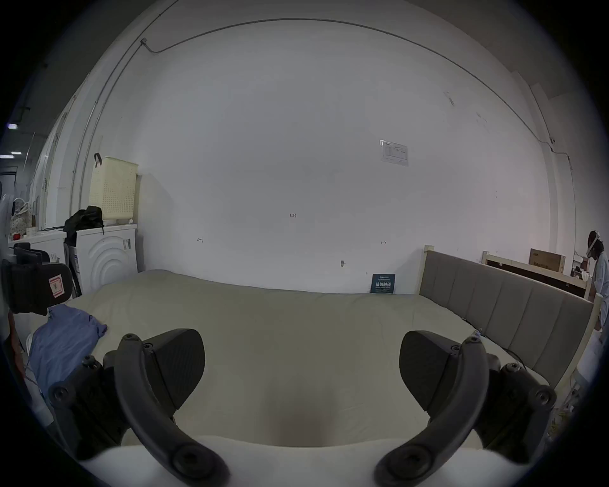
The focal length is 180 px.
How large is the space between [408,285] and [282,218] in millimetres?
997

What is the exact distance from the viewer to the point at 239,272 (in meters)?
1.117

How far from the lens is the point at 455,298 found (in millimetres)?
689

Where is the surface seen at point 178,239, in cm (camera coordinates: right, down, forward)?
(-90.9, -2.9, 109.1)

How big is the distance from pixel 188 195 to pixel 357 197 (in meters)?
1.138

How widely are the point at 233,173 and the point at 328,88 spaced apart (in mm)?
921

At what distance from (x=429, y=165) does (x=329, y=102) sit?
2.808ft

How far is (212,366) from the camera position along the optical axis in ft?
1.264

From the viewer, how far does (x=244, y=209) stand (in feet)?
3.529

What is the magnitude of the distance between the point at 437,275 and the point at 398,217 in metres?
0.461

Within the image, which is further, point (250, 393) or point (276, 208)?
point (276, 208)

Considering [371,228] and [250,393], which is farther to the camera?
[371,228]

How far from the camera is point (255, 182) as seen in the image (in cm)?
105.8

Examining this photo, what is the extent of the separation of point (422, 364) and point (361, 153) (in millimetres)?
1216

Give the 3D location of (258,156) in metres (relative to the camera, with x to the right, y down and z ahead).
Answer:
(-0.297, -0.555, 1.038)

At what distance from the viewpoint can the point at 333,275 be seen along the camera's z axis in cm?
112.8

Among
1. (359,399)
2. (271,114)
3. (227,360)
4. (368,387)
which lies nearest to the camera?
(359,399)

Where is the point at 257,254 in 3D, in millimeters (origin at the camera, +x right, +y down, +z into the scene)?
(-299, 66, 1107)

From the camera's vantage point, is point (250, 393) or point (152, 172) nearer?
point (250, 393)

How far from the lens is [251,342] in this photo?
0.533 m

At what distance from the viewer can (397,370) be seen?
409 mm

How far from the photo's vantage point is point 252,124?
100.8 cm

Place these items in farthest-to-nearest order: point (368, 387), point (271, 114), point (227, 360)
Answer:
point (271, 114)
point (227, 360)
point (368, 387)
